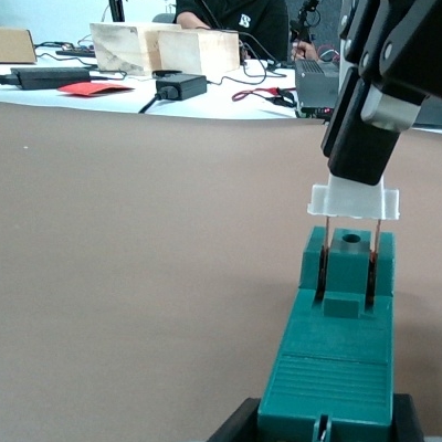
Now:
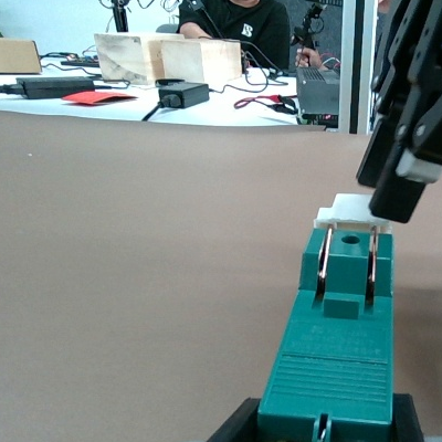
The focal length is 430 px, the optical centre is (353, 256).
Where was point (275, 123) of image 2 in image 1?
[274, 116]
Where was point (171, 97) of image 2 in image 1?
[168, 89]
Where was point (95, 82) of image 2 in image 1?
[91, 72]
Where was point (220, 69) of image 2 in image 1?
[218, 60]
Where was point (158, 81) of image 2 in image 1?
[155, 72]
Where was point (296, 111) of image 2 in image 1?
[295, 104]
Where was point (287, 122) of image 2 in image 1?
[286, 115]
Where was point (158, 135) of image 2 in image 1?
[155, 128]
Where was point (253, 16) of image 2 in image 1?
[251, 6]
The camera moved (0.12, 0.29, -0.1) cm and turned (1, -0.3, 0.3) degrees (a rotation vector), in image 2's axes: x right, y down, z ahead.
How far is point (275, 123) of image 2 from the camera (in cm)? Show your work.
In image 1: (274, 116)
Lens distortion: small
Corrected for the turn = (274, 116) rotated by (-1, 0.3, -0.3) degrees = (276, 125)
Disparity in y = 125 − 123 = 2 px, too small to triangulate
Depth by eye ≈ 63.7 cm
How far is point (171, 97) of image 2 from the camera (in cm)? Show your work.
In image 1: (168, 89)
Lens distortion: small
Corrected for the turn = (168, 89) rotated by (-1, 0.3, -0.3) degrees = (171, 99)
Disparity in y = 99 − 97 = 2 px, too small to triangulate
Depth by eye ≈ 70.9 cm
